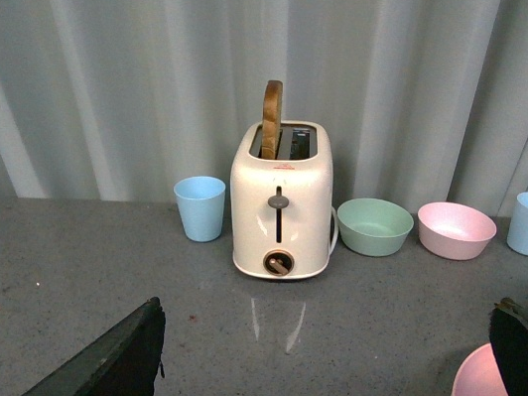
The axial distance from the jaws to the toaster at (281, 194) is 34.0 centimeters.
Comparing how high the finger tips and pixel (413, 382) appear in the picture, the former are higher.
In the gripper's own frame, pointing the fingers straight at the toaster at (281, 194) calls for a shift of 1.9 centimeters left and 12.5 centimeters down.
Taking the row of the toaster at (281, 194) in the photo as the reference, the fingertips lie below it.
